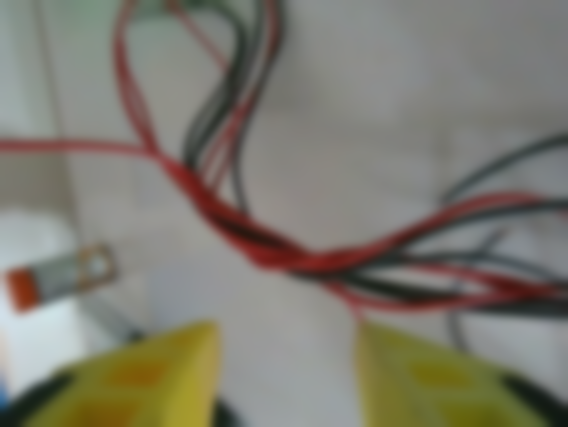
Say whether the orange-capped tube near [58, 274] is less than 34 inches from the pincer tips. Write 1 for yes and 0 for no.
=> 1
